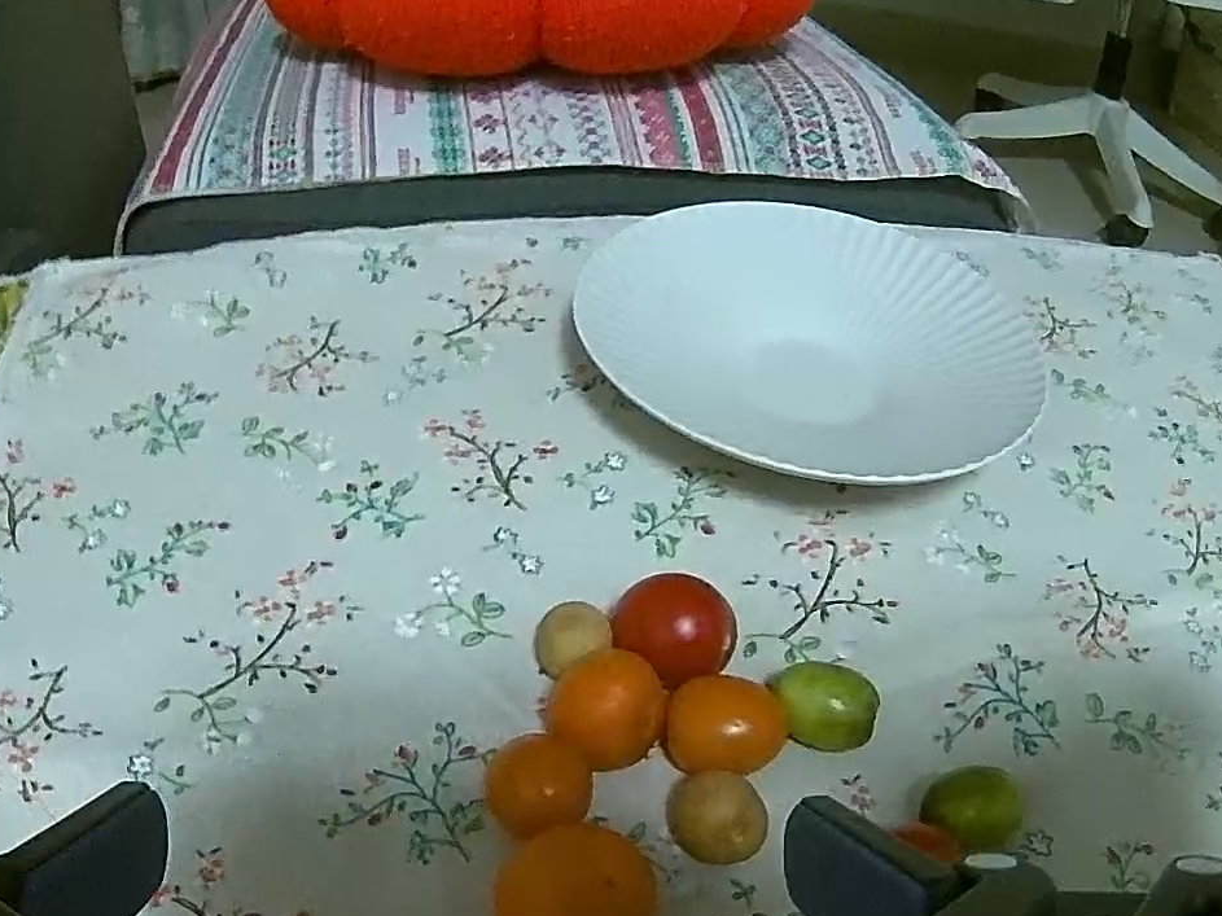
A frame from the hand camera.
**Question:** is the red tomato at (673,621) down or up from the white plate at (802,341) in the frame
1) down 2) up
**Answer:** 1

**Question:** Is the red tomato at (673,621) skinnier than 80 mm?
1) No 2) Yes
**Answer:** 2

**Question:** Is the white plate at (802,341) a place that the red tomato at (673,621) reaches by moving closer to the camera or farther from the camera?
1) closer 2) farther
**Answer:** 2

